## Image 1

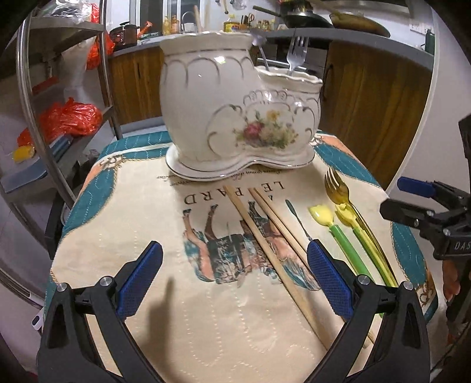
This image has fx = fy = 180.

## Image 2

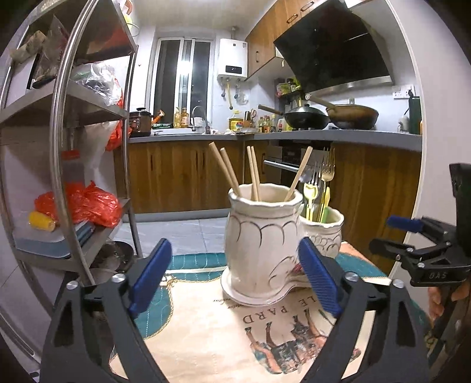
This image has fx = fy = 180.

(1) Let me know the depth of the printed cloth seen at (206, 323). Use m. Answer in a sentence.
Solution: The depth at the printed cloth seen at (206, 323) is 0.180 m.
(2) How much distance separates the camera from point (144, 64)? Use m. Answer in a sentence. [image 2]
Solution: Point (144, 64) has a depth from the camera of 1.500 m.
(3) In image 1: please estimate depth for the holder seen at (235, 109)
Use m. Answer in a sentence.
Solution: From the look of it, the holder seen at (235, 109) is 0.136 m from the camera.
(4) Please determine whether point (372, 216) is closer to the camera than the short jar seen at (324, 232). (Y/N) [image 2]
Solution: N
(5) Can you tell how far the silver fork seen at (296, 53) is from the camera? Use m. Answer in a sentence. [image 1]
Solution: From the lens, the silver fork seen at (296, 53) is about 0.171 m away.
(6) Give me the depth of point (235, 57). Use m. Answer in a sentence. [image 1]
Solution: From the lens, point (235, 57) is about 0.111 m away.
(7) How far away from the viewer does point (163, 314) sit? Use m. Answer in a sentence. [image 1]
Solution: Point (163, 314) appears at a camera distance of 0.100 m.
